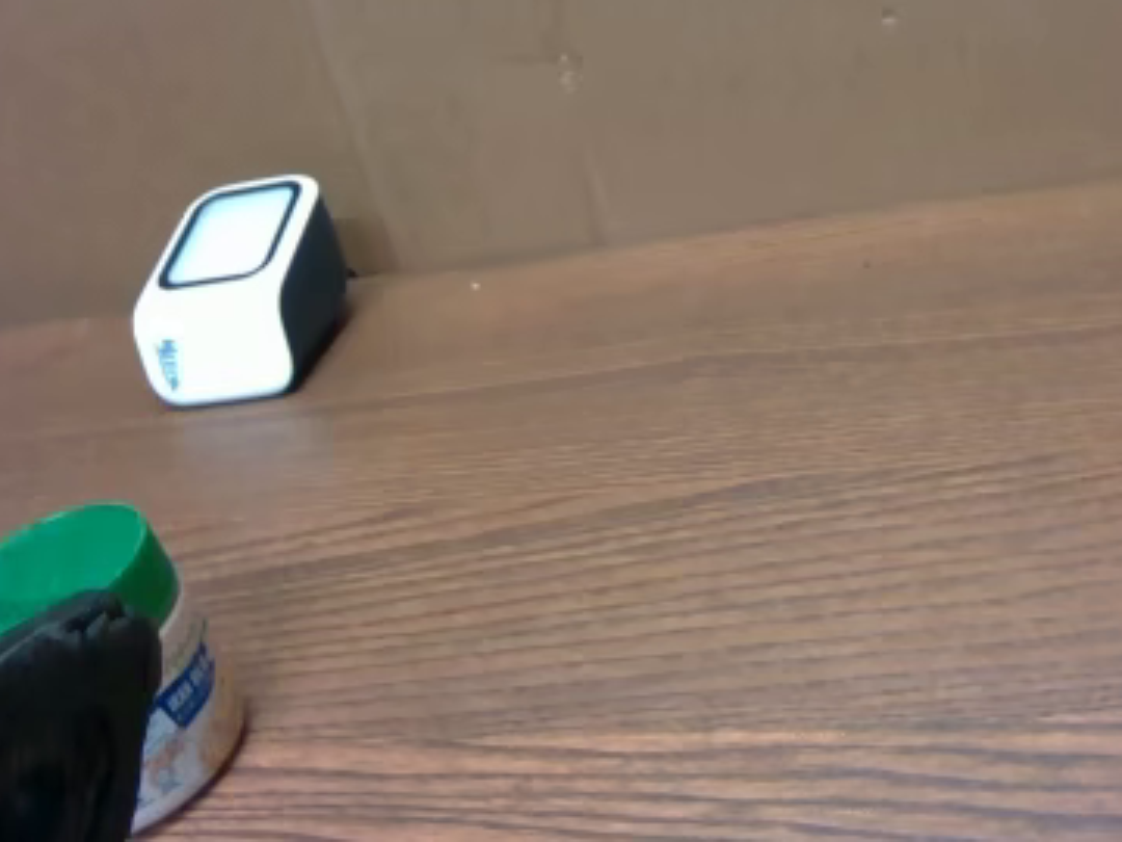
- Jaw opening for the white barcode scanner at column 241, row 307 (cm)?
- 11.9 cm
